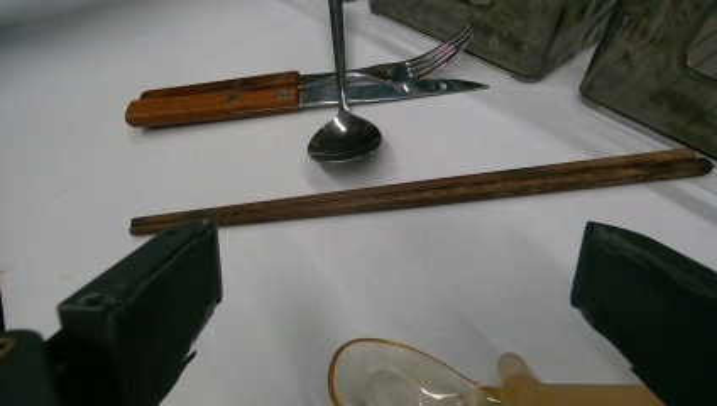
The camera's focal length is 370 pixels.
Question: Depth order question: does the point at x=545, y=31 come after the brown chopsticks near x=423, y=193 going away from the camera? Answer yes or no.
Answer: Yes

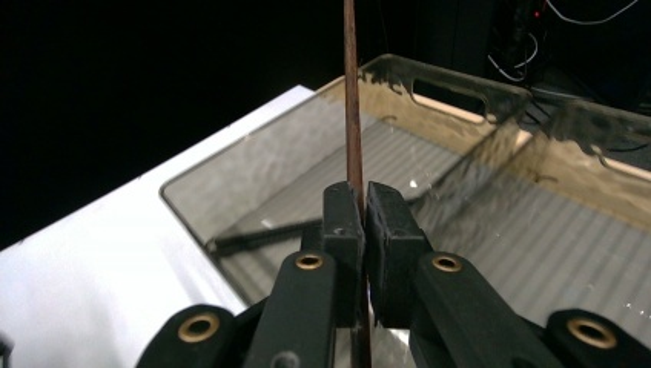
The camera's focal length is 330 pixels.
Question: Depth order question: does the point at x=249, y=203 come after the point at x=145, y=111 going away from the camera? Answer yes or no.
Answer: No

